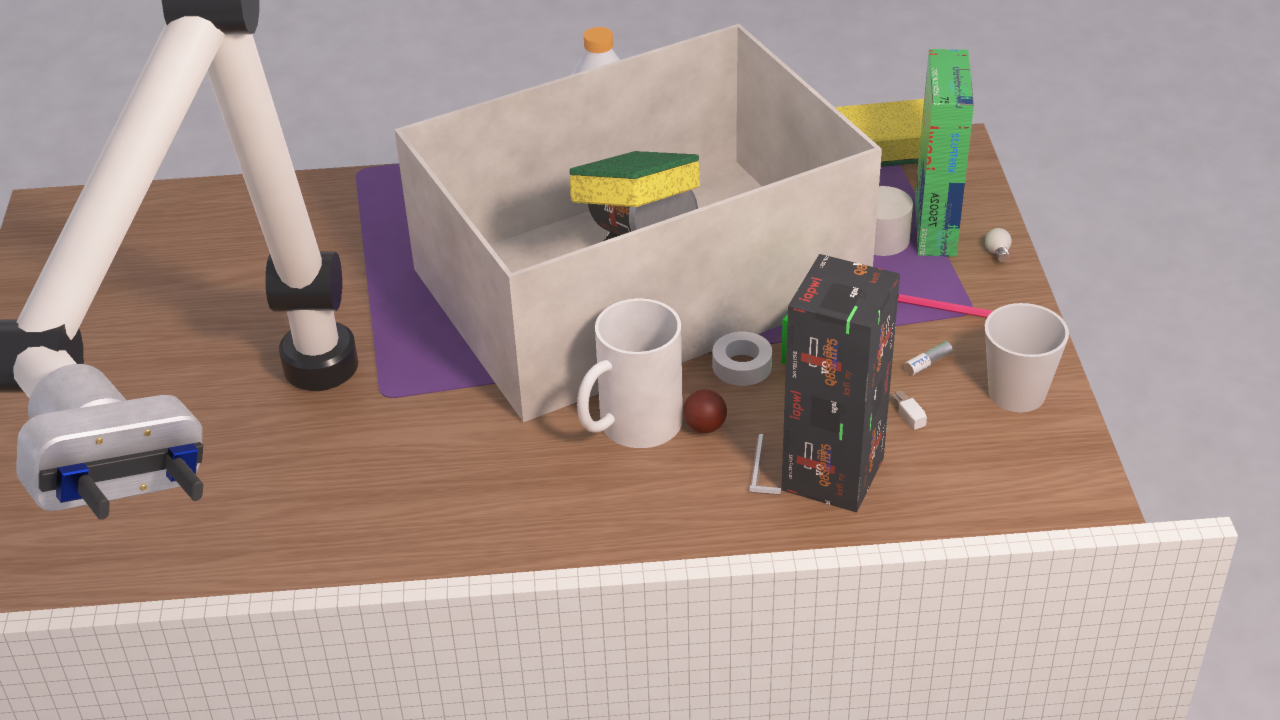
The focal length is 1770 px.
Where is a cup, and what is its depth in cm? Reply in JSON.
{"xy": [1018, 371], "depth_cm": 157.1}
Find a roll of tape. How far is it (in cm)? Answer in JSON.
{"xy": [742, 369], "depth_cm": 163.7}
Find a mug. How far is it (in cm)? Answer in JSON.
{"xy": [636, 378], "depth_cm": 153.6}
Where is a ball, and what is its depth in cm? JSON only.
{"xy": [704, 411], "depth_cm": 157.6}
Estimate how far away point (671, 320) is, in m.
1.56
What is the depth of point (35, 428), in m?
1.18
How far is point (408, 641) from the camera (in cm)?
133.0
